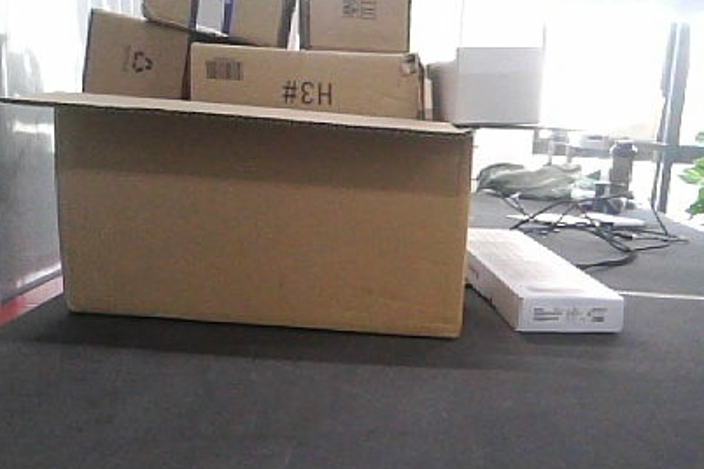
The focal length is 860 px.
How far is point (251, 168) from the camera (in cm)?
92.7
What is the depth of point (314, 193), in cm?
93.8
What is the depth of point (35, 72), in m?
1.138
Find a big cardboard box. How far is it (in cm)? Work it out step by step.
Pixel: (204, 210)
Edge pixels: (58, 200), (467, 230)
Size in the image = √((467 − 58)² + (230 − 200)²) = 410 px
Real size ≈ 44.0 cm
Depth = focal length × real size / size in the image = 860 × 44.0 / 410 = 92.3 cm
